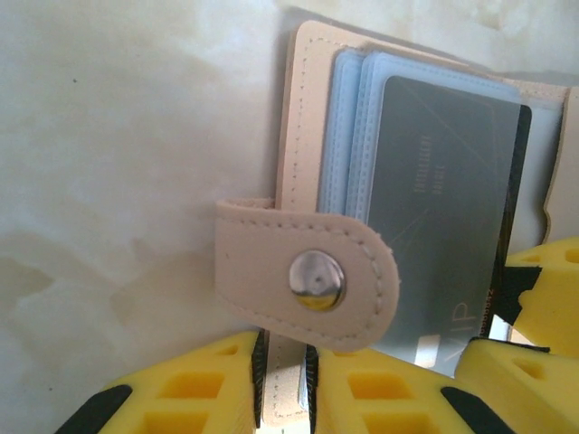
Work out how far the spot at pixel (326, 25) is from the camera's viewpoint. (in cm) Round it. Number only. 8
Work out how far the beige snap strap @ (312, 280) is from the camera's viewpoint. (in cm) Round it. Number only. 6
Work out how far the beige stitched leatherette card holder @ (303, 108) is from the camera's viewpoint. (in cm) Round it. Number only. 8
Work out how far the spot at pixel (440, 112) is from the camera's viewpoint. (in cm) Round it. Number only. 9
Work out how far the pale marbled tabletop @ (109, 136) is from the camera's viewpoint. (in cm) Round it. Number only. 7
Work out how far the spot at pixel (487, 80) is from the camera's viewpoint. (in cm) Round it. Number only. 10
